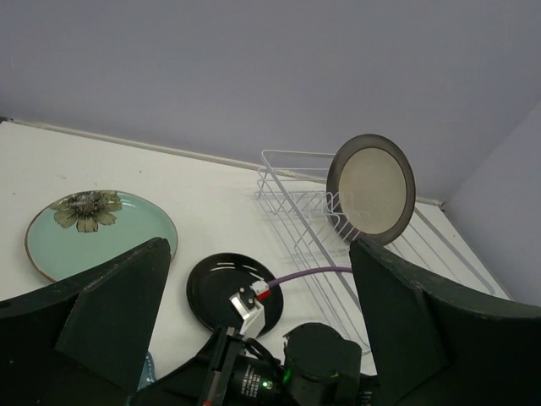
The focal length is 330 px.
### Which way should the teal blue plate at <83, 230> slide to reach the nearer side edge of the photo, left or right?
Left

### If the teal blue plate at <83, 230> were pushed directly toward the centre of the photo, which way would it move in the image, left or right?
Right

